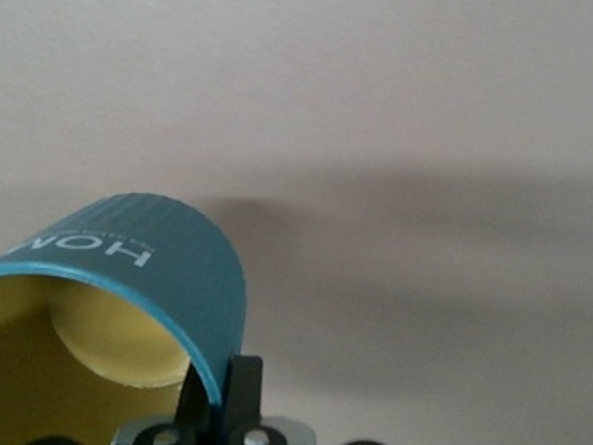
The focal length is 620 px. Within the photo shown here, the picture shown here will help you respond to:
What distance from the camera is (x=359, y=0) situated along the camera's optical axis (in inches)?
10.87

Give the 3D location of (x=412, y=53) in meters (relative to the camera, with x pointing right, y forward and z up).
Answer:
(0.053, 0.282, 0.078)

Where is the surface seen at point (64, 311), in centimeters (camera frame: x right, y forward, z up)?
(-8.0, 21.2, -3.0)

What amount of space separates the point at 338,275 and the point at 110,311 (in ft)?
0.427

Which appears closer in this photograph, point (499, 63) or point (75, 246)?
point (75, 246)

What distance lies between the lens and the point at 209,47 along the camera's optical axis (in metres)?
0.284

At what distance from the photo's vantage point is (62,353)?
21.0cm

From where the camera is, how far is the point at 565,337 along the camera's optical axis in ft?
1.034

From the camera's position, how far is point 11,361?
0.190m

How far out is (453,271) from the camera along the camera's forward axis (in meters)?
0.309

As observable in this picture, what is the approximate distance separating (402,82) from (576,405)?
18.6cm

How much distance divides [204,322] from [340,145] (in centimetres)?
16.6

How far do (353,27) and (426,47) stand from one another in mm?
35

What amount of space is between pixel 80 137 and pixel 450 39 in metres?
0.184

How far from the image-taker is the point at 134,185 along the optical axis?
1.000 feet

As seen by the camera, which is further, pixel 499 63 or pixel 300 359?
pixel 300 359

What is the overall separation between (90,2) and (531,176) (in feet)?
0.737

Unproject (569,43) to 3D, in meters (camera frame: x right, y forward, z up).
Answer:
(0.124, 0.277, 0.081)

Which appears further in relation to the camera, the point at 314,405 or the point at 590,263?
the point at 314,405

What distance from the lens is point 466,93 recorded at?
0.938 feet

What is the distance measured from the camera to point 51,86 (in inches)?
11.51

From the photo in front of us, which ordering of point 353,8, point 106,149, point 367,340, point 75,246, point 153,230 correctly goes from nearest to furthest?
point 75,246 → point 153,230 → point 353,8 → point 106,149 → point 367,340

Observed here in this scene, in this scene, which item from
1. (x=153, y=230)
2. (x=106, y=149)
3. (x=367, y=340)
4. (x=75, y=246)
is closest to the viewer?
(x=75, y=246)
